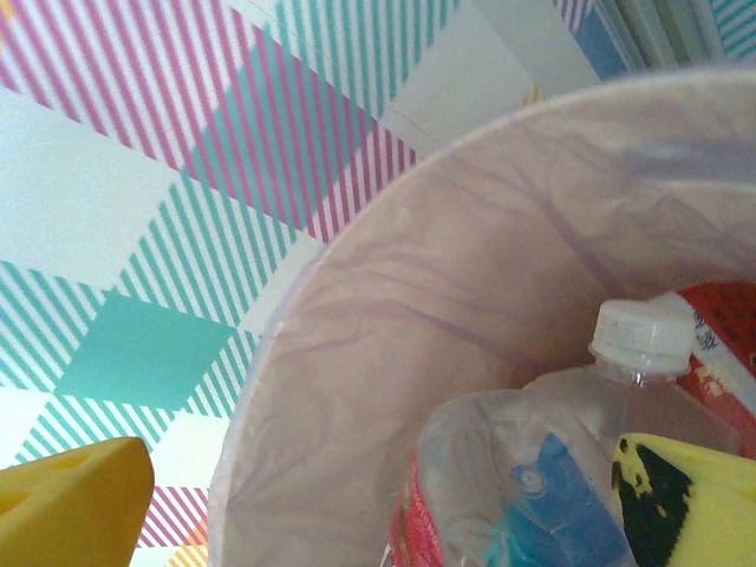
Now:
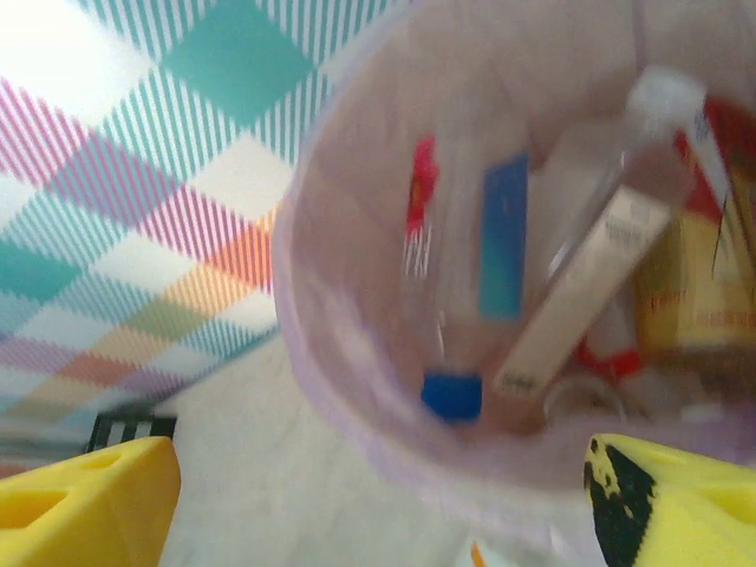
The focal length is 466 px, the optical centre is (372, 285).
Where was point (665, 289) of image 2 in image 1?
out of view
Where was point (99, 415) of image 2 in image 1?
out of view
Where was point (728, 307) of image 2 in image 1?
out of view
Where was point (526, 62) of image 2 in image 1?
[454, 290]
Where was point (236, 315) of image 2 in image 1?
out of view
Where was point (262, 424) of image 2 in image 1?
out of view
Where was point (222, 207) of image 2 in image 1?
[182, 488]
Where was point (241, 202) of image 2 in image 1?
[202, 475]
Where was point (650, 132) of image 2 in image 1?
[646, 388]
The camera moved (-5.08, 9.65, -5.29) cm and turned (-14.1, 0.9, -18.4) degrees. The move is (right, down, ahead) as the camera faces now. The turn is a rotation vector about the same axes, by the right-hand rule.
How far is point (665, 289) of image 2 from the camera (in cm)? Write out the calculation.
Match in image 1: out of view, so can't triangulate
Estimated depth: about 23.0 cm
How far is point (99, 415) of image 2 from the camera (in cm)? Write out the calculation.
Match in image 1: out of view, so can't triangulate
Estimated depth: about 80.6 cm
